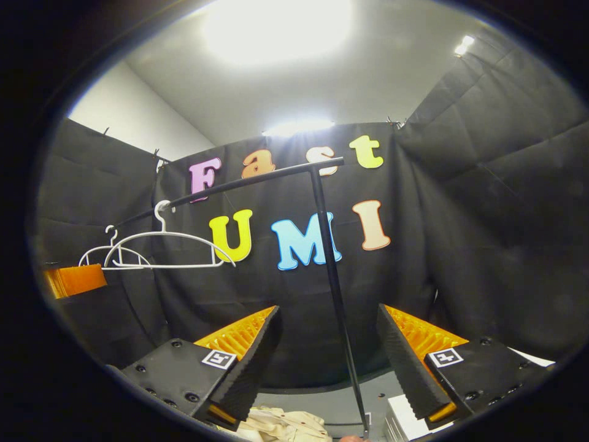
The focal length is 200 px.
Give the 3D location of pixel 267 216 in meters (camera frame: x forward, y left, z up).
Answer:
(1.093, 0.154, 0.029)

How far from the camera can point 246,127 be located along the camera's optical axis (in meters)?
2.698

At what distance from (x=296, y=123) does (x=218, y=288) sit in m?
2.709

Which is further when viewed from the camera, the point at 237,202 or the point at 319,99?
the point at 319,99

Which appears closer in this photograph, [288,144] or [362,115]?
[288,144]

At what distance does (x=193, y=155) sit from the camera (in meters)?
1.345

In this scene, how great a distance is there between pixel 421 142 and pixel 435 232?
54.8 cm

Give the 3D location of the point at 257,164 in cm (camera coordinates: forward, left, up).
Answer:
(122.7, 25.3, 41.8)

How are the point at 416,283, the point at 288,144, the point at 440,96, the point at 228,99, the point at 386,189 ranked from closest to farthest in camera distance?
1. the point at 440,96
2. the point at 416,283
3. the point at 386,189
4. the point at 288,144
5. the point at 228,99

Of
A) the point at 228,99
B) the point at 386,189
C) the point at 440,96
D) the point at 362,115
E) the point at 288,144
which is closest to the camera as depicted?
the point at 440,96

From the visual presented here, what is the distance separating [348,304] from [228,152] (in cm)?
135.2

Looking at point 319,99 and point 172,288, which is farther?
point 319,99

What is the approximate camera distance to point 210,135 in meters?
2.803

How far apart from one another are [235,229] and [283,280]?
420 millimetres

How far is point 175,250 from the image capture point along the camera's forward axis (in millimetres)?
1089

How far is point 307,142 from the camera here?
1.224m

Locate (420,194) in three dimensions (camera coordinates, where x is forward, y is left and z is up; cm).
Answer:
(91.6, -68.9, 17.2)

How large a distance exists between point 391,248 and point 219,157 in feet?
4.342

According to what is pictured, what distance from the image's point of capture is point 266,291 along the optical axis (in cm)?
95.7

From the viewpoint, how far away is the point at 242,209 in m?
1.135

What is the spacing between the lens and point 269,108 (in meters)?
2.298

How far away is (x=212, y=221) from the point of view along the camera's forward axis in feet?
3.743

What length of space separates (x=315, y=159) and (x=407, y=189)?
1.959ft
